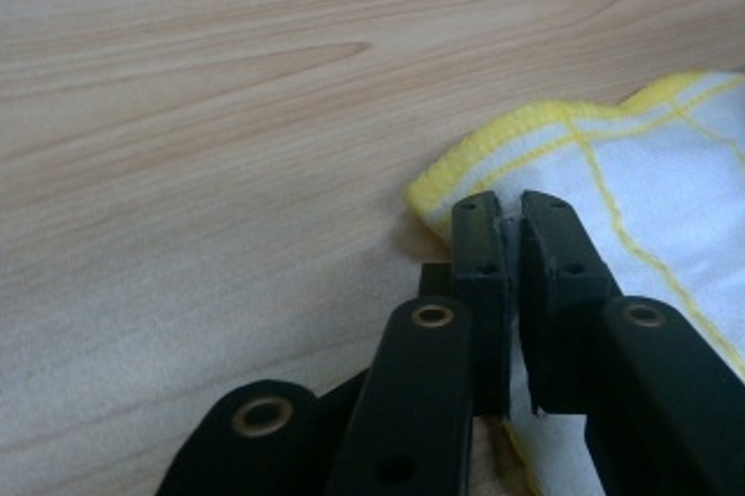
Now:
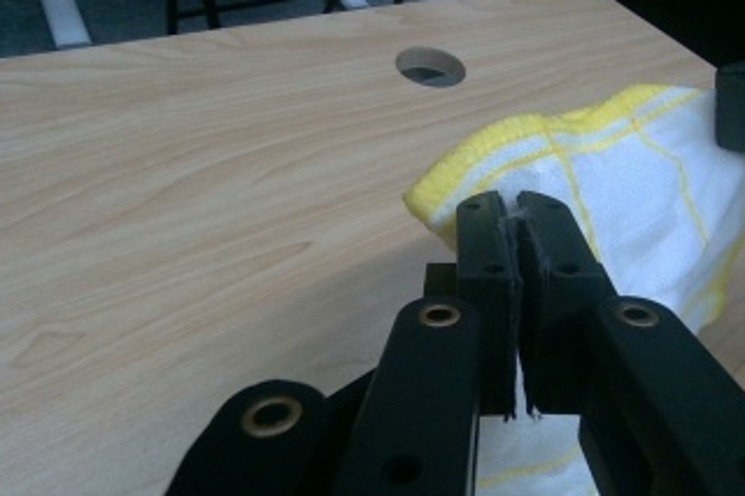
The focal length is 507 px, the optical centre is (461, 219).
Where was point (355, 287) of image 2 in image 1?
[438, 129]
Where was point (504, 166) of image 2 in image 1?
moved
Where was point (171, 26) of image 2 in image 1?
out of view
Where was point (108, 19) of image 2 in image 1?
out of view
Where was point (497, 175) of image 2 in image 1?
moved
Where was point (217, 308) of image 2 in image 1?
[198, 131]
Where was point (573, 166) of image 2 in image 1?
moved
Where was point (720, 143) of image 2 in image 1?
moved
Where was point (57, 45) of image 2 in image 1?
out of view
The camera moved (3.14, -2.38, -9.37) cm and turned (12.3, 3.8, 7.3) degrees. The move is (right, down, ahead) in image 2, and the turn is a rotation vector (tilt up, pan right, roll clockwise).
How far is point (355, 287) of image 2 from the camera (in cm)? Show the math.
Same point in image 1: (438, 129)
Lens distortion: small
Corrected for the turn = (438, 129) rotated by (-12.3, -3.8, -7.3) degrees = (400, 244)
Disparity in x = 400 − 355 = 45 px
Pixels from centre = 400 − 461 = -61 px
Depth = (focal length × move right − pixels from centre × move ahead) / disparity = (507 × 3.14 − (-61) × (-9.37)) / 45 = (1591.98 − 571.57) / 45 = 1020.41 / 45 = 22.7 cm
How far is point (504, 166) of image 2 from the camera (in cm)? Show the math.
Same point in image 1: it moved, so can't triangulate
Depth ≈ 10.2 cm
